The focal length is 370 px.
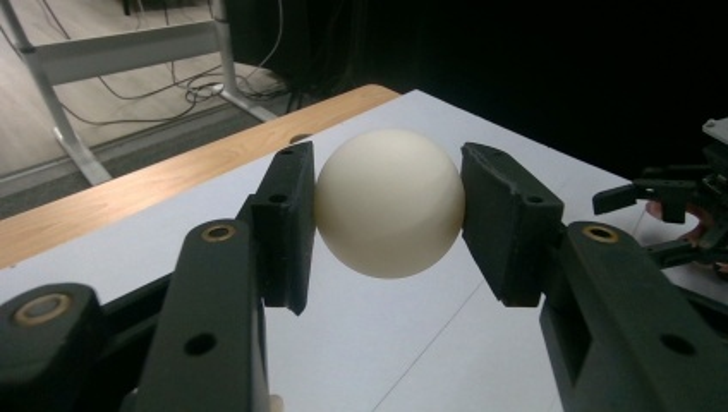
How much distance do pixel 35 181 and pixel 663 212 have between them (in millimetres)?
1888

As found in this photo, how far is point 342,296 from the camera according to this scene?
12.76 inches

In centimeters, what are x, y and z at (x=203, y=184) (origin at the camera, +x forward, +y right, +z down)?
(42.6, -18.4, -2.5)

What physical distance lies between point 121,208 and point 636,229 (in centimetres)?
59.3

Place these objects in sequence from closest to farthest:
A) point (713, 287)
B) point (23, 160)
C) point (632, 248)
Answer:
point (632, 248), point (713, 287), point (23, 160)

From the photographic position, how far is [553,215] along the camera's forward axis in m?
0.080

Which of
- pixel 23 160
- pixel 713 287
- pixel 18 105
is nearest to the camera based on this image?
pixel 713 287

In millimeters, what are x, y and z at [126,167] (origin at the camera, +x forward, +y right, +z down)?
(1537, -987, -160)

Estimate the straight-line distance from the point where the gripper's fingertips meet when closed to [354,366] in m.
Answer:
0.210

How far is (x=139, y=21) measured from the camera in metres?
2.846

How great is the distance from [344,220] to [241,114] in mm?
2045

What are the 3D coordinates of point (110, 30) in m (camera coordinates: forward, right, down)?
(2.647, -1.814, -1.263)

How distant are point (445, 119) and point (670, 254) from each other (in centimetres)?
36.8

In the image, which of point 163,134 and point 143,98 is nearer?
point 163,134

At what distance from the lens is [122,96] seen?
2002 mm

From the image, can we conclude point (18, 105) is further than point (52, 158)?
Yes

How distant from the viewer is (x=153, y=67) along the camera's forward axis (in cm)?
231.5

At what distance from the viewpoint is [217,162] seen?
498 millimetres

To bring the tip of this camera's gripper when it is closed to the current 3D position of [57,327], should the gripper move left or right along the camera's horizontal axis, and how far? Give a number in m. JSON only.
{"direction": "left", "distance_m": 0.050}

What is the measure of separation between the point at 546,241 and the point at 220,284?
6.8 centimetres

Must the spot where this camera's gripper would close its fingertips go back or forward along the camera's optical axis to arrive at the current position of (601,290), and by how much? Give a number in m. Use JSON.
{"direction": "back", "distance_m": 0.047}

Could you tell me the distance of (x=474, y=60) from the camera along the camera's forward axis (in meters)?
1.348

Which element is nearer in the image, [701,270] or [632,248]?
[632,248]

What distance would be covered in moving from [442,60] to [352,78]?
411 millimetres

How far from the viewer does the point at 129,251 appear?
342mm

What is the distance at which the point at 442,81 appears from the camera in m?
1.501

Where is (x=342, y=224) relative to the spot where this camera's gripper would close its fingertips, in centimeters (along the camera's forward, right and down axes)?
(-0.8, -1.0, 1.0)
